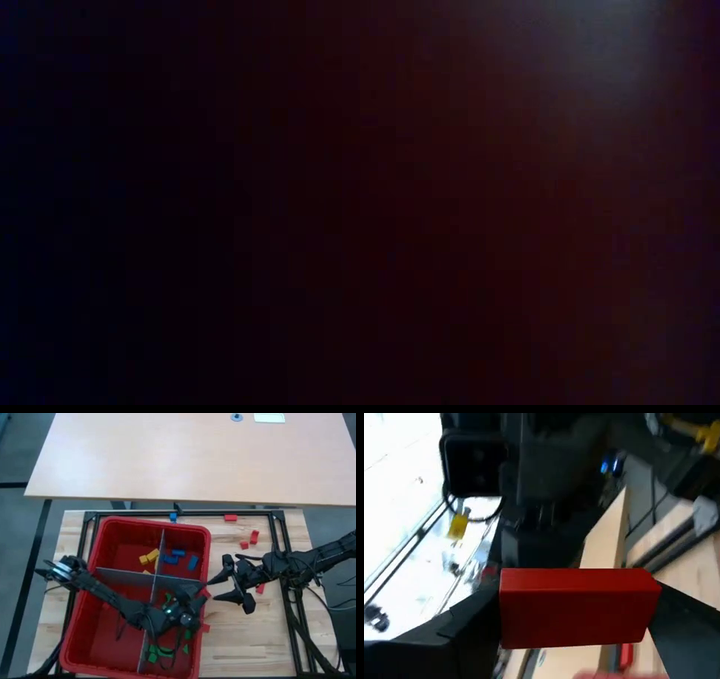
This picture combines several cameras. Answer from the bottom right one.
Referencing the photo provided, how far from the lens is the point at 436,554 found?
4.18 metres

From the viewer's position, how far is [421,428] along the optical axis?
3.32 m

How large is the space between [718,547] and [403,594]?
430.0 cm

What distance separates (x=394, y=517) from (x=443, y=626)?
3.89m

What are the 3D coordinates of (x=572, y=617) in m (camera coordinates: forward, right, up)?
(0.089, 0.011, -0.027)

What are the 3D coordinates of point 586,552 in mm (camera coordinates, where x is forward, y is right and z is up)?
(1227, 228, -32)

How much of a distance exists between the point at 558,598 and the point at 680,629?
0.129ft

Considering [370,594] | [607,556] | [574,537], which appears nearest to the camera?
[574,537]

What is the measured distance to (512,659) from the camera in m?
2.11

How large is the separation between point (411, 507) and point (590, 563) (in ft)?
10.97

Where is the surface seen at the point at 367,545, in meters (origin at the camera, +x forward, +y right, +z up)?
(3.098, -2.197, 0.004)

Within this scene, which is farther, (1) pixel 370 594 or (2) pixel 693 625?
(1) pixel 370 594

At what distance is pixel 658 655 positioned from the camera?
47.8 cm

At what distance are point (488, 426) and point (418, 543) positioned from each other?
2.99 m

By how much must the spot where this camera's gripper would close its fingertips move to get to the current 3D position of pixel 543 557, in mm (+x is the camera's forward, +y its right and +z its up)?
(44, -14, 13)

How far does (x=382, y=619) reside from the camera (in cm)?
366.1

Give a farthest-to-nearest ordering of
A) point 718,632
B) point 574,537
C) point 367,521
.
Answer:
1. point 367,521
2. point 574,537
3. point 718,632

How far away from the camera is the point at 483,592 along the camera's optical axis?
0.09 meters

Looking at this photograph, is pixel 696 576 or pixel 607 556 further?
pixel 607 556

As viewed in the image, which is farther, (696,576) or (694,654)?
(696,576)

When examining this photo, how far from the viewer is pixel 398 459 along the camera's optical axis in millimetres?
3140

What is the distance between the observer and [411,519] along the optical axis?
11.948ft

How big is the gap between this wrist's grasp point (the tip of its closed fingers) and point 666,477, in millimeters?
404

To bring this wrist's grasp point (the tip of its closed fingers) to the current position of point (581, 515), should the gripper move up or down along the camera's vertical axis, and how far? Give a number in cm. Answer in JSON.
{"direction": "up", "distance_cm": 4.4}

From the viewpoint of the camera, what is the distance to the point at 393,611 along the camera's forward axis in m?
3.75

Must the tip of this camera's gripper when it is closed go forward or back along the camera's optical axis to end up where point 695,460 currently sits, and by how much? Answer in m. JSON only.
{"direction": "forward", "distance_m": 0.279}

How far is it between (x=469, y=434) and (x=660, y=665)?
0.51m
